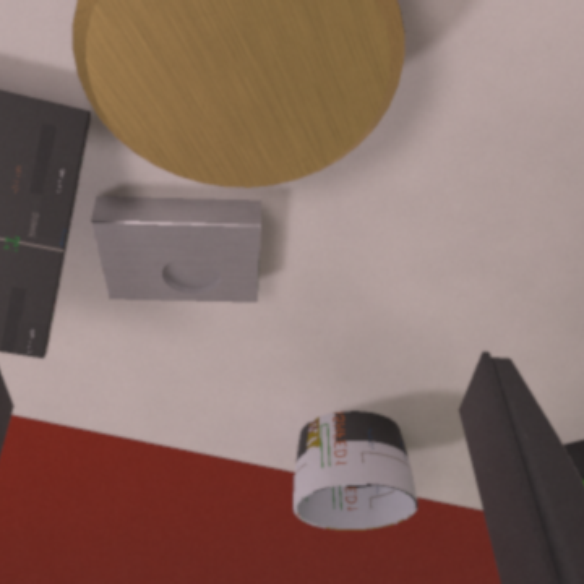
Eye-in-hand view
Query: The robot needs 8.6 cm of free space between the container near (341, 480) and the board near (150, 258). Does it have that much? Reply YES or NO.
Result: YES
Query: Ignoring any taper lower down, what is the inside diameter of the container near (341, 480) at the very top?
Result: Roughly 6.4 cm
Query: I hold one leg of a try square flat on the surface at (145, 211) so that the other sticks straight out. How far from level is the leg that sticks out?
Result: Roughly 0°
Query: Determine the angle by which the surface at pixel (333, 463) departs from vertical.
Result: Roughly 4°
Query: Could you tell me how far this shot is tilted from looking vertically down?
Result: Roughly 52°
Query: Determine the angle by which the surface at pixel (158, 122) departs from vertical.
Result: Roughly 90°
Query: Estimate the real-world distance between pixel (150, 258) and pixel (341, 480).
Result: Roughly 16.6 cm
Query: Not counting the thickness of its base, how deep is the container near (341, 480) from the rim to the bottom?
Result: Roughly 3.8 cm
